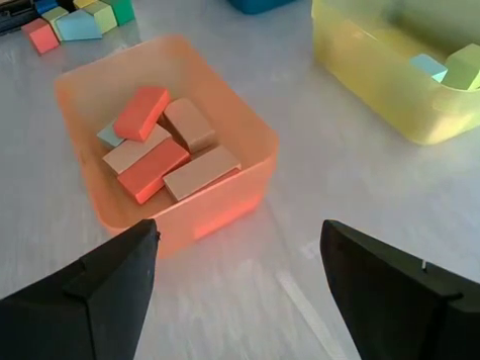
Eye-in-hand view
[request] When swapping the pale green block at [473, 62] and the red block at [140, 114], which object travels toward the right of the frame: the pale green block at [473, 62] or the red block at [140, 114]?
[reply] the red block
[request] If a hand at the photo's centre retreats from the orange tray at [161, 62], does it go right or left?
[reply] right
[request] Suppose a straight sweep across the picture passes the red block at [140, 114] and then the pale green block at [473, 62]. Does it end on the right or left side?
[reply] right
